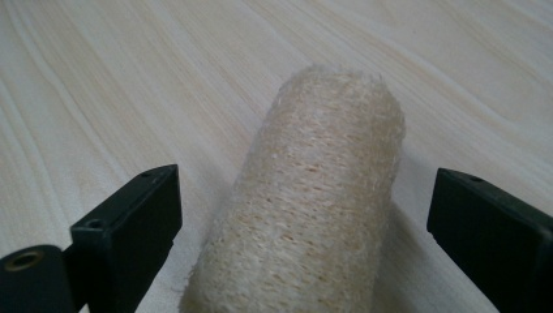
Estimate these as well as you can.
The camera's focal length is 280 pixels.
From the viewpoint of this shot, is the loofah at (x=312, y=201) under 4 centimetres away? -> no
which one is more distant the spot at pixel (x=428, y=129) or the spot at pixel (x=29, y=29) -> The farther one is the spot at pixel (x=29, y=29).
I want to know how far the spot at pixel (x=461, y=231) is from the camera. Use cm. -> Depth: 7.6 centimetres.
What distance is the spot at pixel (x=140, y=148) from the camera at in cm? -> I'd say 12.8 centimetres.
